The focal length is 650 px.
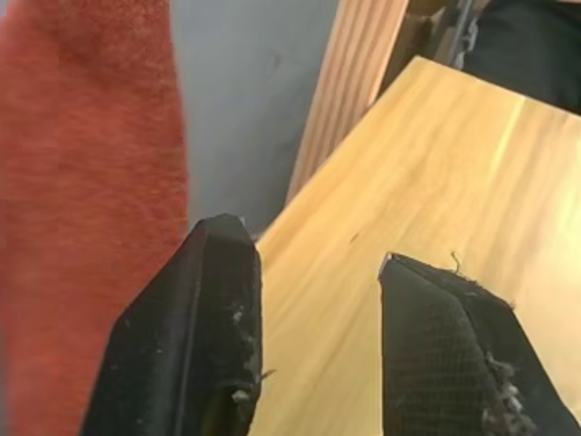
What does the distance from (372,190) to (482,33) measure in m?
0.701

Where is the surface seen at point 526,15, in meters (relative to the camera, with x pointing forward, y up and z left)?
(0.982, 0.308, -0.357)

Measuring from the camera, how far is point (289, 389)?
0.872 ft

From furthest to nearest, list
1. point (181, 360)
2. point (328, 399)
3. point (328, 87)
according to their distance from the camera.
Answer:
point (328, 87) > point (328, 399) > point (181, 360)

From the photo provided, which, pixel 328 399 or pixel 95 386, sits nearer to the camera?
pixel 95 386

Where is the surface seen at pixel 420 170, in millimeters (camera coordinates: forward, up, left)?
(413, 30, -82)

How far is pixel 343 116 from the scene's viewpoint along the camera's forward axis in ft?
1.608

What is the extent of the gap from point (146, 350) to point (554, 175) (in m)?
0.442

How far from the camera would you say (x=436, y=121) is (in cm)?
47.3

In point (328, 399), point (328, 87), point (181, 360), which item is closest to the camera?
point (181, 360)

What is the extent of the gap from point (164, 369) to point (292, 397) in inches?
8.23

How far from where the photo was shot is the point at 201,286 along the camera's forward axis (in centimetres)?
7.4

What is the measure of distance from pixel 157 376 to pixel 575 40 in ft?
3.442

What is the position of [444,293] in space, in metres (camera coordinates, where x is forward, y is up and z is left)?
(0.081, -0.009, -0.019)

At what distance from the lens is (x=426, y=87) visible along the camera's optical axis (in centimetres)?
50.8

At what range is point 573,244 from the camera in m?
0.401

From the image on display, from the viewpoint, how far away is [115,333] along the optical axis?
70mm

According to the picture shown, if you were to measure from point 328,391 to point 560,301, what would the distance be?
16.5cm

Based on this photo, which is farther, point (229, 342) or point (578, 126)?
point (578, 126)

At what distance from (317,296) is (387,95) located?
0.230m

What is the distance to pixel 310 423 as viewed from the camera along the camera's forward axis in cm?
25.3

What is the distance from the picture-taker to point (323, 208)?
14.15 inches
